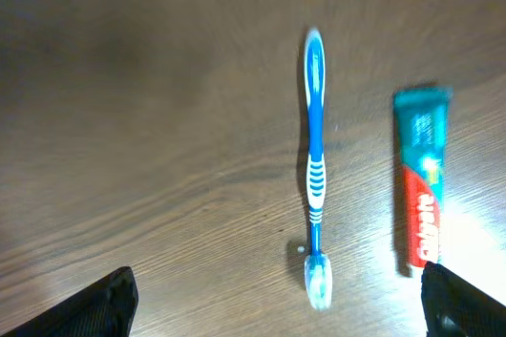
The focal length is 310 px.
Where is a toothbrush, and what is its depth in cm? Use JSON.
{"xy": [318, 268], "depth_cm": 22.0}
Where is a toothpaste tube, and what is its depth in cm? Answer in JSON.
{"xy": [419, 103], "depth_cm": 21.4}
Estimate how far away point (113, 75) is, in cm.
21.7
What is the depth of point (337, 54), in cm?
21.5
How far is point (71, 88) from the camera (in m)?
0.218
